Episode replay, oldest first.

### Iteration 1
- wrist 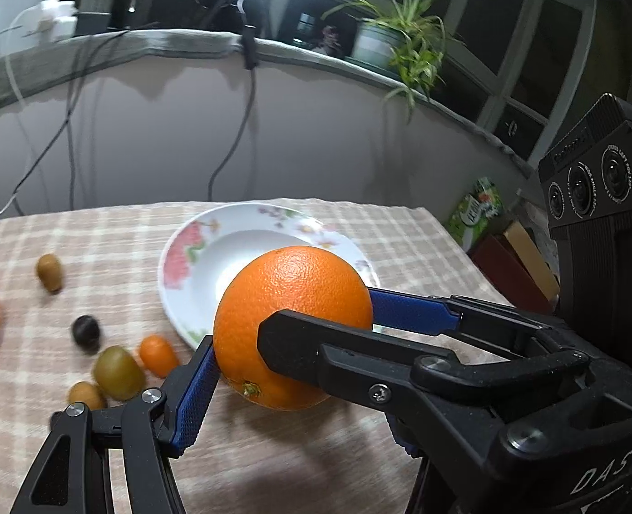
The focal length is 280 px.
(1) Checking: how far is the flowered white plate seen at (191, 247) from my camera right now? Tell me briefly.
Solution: 21.1 cm, roughly.
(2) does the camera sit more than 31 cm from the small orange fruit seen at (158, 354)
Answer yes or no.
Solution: no

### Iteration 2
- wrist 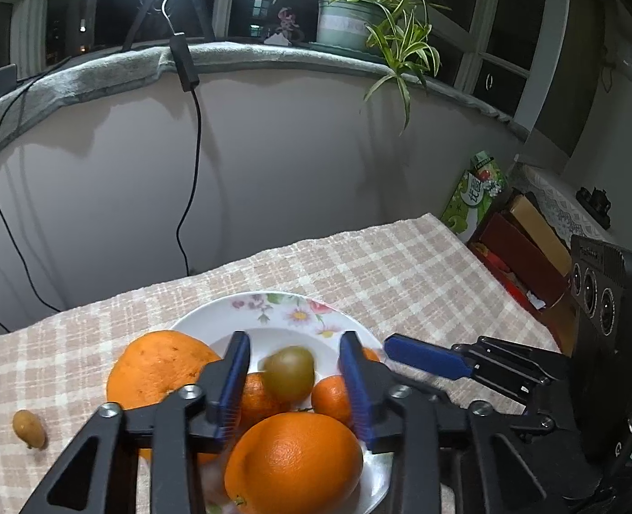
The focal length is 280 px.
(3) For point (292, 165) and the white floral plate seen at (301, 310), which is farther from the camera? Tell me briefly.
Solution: Point (292, 165) is further.
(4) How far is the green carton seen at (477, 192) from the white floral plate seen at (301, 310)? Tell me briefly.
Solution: It's about 68.4 cm.
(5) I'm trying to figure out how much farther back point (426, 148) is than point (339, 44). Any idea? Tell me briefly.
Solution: Something like 18.6 cm.
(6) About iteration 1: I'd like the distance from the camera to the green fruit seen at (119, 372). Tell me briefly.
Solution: I'd say 12.1 cm.
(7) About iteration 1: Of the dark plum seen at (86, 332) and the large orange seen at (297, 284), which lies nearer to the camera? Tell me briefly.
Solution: The large orange sits closer.
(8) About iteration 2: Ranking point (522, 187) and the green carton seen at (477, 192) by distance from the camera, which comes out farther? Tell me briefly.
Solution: Point (522, 187) is further away.
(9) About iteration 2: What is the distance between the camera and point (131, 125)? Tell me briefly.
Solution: 23.9 cm, roughly.
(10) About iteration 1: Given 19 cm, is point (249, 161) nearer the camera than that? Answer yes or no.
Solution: no
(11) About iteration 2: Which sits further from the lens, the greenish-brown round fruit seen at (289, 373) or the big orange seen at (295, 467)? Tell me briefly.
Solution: I think the greenish-brown round fruit.
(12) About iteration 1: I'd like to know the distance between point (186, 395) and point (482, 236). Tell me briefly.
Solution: Close to 87.3 cm.
